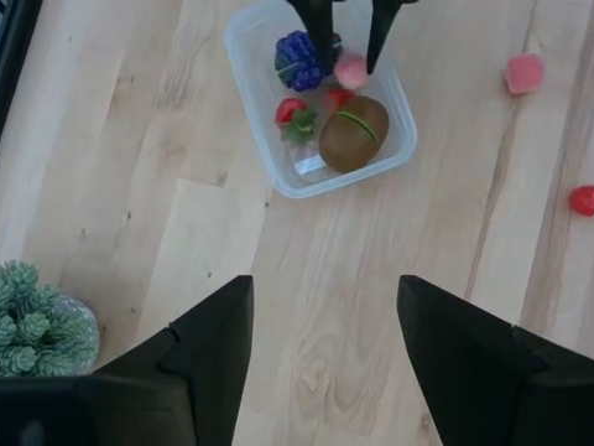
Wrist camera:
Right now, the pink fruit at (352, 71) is 28.1 cm from the gripper tips.
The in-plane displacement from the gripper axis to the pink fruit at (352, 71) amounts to 4.0 cm right and 6.4 cm up.
